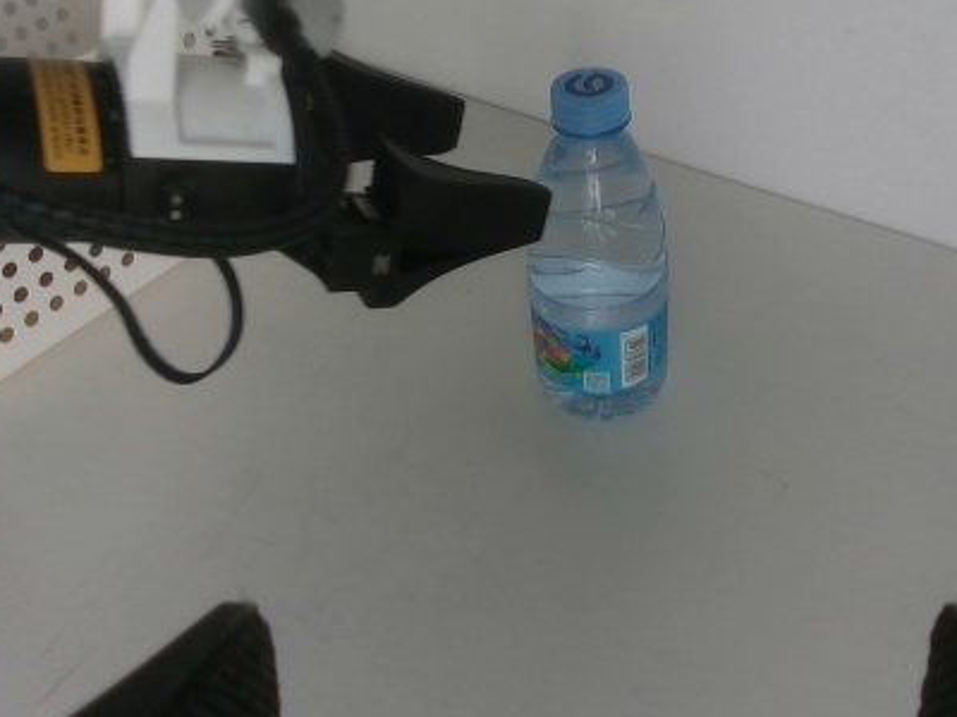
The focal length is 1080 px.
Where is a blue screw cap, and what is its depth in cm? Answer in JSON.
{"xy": [592, 106], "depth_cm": 42.5}
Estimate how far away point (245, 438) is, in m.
0.534
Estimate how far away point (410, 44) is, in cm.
76.8
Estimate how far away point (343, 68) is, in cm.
39.9
